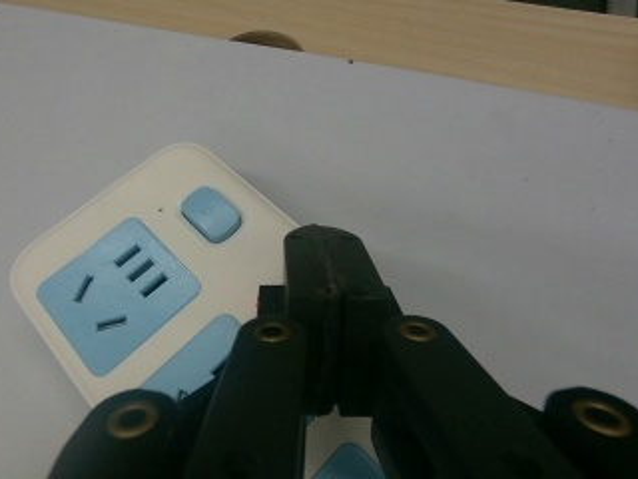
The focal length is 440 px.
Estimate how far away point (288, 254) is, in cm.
9.1
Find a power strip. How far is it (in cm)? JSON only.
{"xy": [118, 290], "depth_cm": 11.7}
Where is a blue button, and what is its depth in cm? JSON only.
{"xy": [212, 212], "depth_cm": 12.6}
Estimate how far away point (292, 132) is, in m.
0.181
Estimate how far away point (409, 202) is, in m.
0.161
